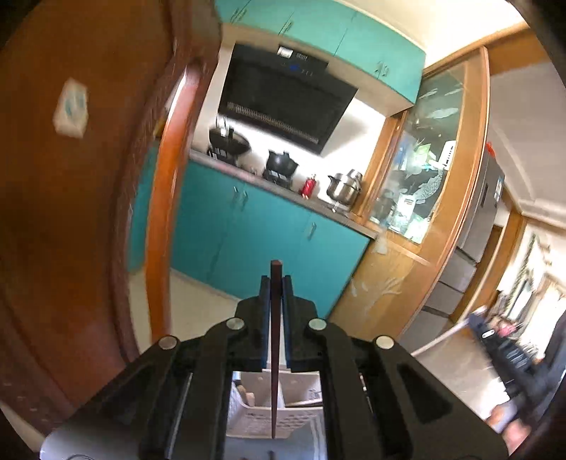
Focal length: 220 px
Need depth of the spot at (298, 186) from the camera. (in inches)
In camera coordinates, the spot at (298, 186) has a depth of 64.1 inches.
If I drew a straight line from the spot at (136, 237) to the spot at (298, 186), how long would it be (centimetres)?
The 3D distance between the spot at (136, 237) and the spot at (298, 186) comes to 117.4 centimetres.
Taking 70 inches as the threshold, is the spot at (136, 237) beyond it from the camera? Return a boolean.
False
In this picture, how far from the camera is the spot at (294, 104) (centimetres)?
Along the camera's viewing axis, the spot at (294, 104) is 133.1 centimetres out.
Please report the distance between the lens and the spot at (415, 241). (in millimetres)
The camera is separated from the spot at (415, 241) by 906 millimetres.
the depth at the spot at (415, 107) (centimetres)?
The distance from the camera to the spot at (415, 107) is 119.8 centimetres.
